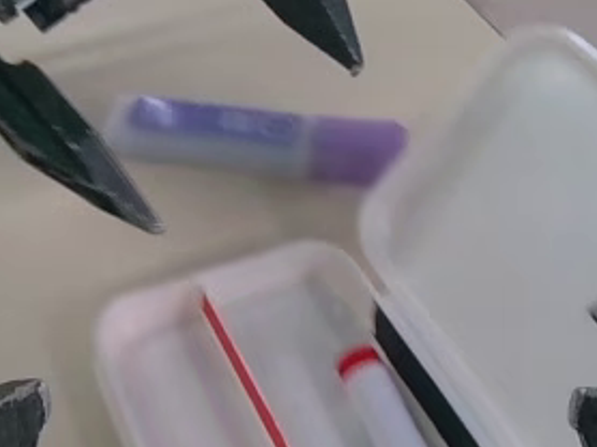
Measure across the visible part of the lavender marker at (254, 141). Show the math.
Physical span ≈ 2.5 cm
Edges: (251, 175), (258, 108)
Span in pixels = √((258 - 251)² + (175 - 108)²) = 67 px
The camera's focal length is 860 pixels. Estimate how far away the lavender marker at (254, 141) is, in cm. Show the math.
Depth = focal length · physical span / span in pixels = 860 · 2.5 / 67 = 32.1 cm
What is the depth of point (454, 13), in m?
0.381
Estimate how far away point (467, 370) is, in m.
0.248
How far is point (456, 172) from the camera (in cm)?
25.4
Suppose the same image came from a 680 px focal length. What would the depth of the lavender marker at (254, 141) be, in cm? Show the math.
Depth = focal length · physical span / span in pixels = 680 · 2.5 / 67 = 25.4 cm
